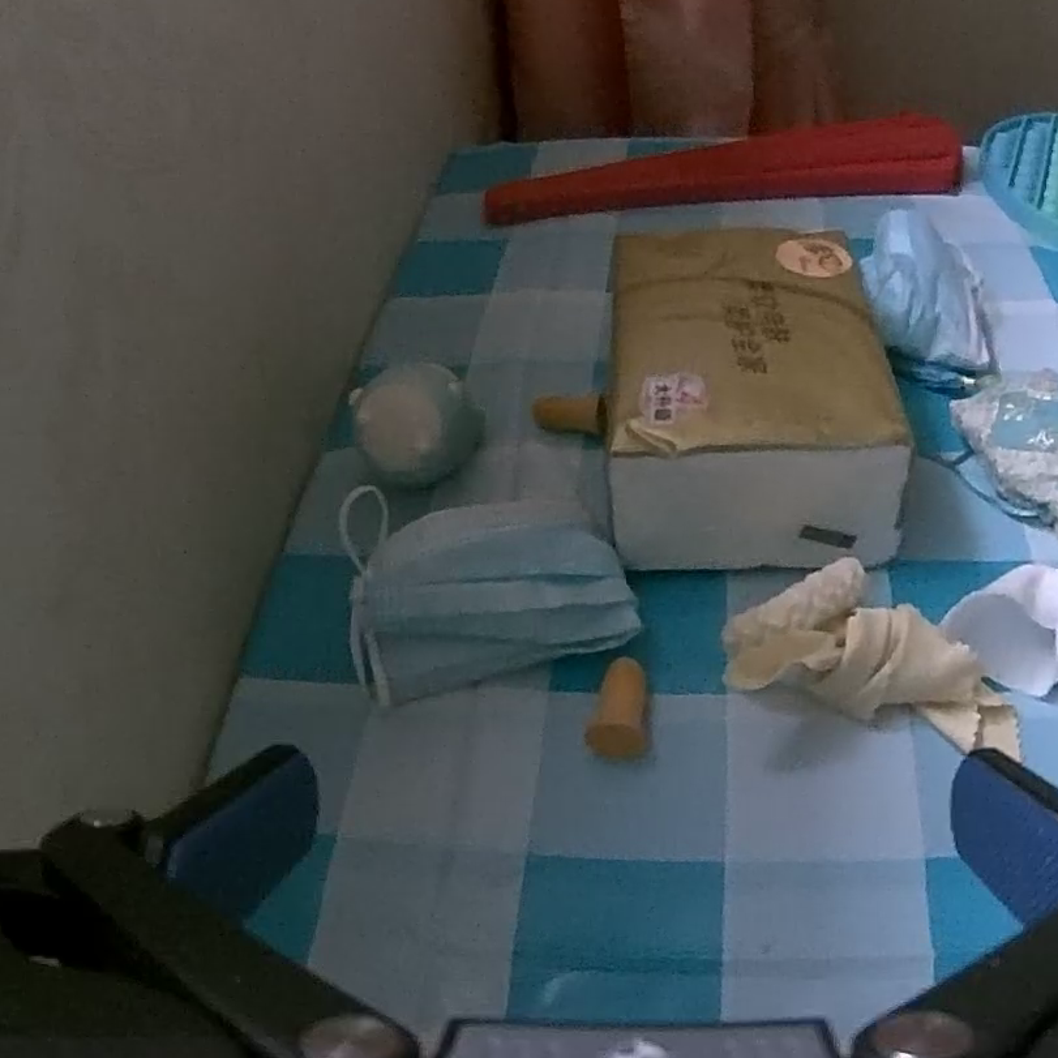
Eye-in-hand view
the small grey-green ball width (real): 4.4 cm
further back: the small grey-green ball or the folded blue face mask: the small grey-green ball
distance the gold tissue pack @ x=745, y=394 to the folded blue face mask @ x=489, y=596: 9.9 cm
